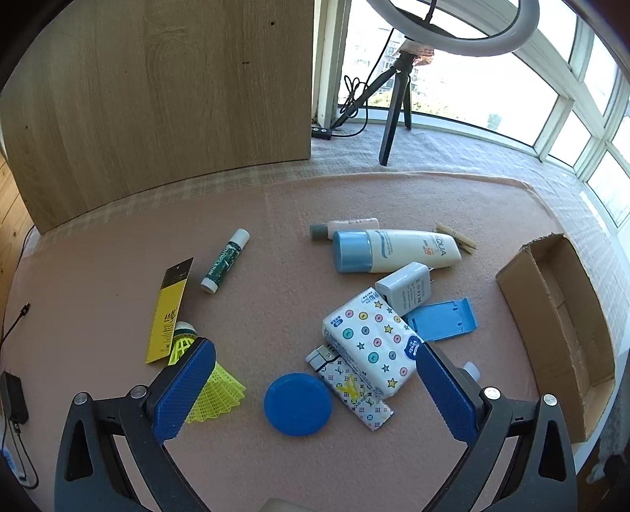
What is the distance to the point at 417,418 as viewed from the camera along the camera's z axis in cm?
16.4

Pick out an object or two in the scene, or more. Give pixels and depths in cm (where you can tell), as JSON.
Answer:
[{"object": "ring-light tripod", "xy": [394, 114]}, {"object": "clothespin", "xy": [457, 237], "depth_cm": 25.8}, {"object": "yellow ruler card", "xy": [168, 311], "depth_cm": 17.9}, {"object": "wooden board", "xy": [158, 99], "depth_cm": 19.9}, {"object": "white charger", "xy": [406, 290], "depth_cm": 19.3}, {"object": "green lip balm", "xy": [225, 261], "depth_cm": 21.5}]

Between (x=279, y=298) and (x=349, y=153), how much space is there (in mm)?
266

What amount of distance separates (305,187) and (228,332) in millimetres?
198

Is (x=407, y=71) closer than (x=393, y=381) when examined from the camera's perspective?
No

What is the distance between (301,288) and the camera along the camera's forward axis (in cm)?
22.2

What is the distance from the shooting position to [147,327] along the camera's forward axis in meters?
0.186

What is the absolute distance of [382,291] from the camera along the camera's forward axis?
200mm

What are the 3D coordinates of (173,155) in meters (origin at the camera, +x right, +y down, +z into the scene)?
(-0.196, -0.155, 0.266)

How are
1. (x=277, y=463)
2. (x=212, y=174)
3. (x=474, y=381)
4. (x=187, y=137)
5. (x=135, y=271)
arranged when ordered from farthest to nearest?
1. (x=212, y=174)
2. (x=187, y=137)
3. (x=135, y=271)
4. (x=277, y=463)
5. (x=474, y=381)

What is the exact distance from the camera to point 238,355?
0.606 ft

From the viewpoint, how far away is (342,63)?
301 millimetres

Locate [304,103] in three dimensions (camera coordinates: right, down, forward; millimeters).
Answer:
(-16, -219, 269)

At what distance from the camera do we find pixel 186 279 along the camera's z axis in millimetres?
189

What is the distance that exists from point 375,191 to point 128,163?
1.158 feet

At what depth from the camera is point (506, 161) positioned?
0.462 m

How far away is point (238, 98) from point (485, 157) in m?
0.552
